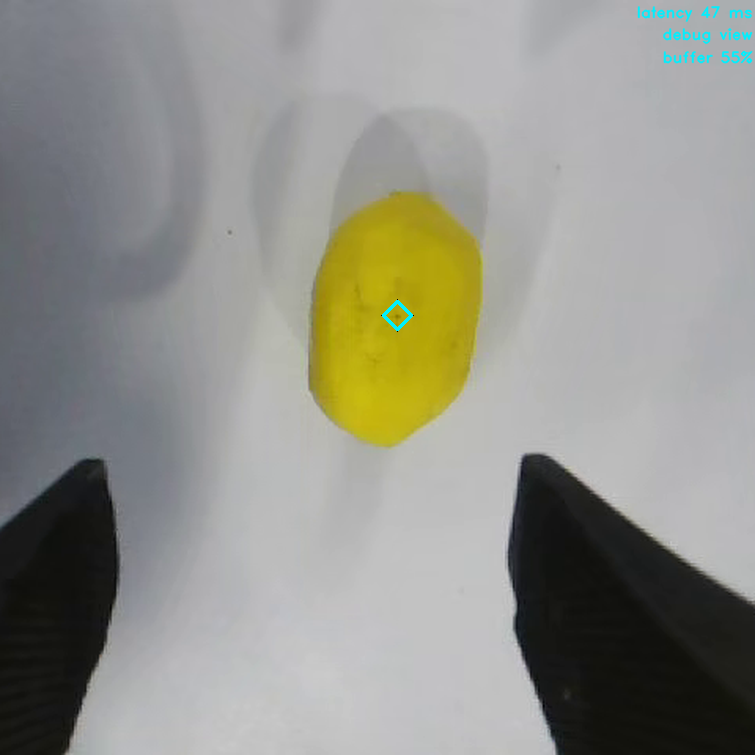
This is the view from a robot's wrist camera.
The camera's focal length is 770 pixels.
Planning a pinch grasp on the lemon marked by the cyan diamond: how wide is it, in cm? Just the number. 4.4
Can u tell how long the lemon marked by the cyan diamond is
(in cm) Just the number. 6.8
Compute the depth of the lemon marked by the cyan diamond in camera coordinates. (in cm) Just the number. 19.4
